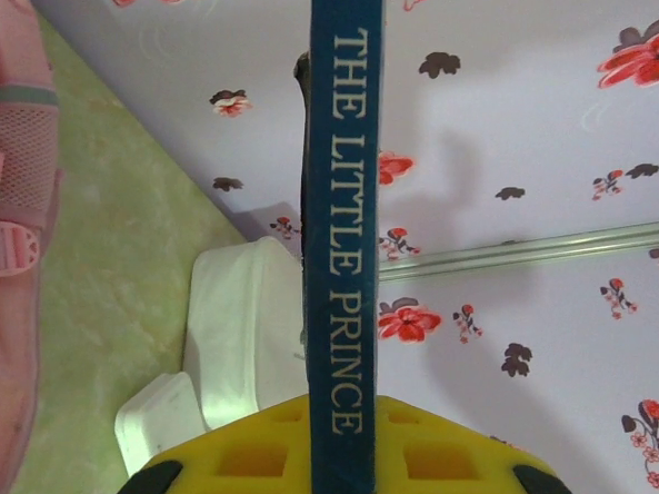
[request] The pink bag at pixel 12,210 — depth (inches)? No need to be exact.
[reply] Approximately 10in
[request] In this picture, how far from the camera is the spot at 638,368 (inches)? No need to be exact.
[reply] Approximately 25in
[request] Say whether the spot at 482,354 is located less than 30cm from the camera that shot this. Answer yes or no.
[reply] No
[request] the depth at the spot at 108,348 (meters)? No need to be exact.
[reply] Approximately 0.39m
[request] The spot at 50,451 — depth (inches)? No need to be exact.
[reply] Approximately 13in
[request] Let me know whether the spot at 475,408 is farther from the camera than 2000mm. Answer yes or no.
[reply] No
